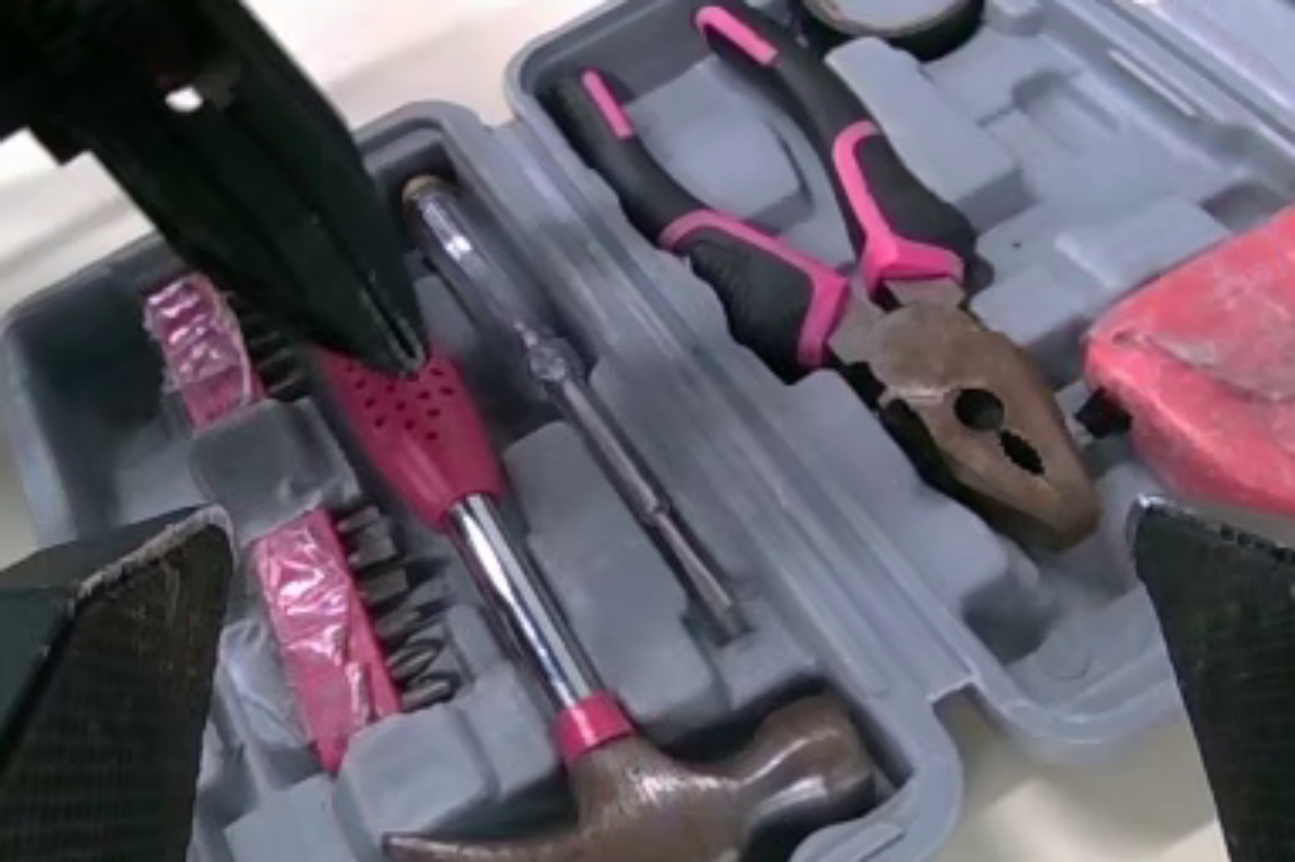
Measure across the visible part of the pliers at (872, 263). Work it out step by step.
True size ~ 4.9 cm
Edge pixels: (766, 360), (944, 199)
Size in pixels = sqrt((944 - 766)**2 + (360 - 199)**2) = 240 px
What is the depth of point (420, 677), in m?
0.230
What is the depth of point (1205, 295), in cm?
23.2
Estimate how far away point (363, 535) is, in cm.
24.9
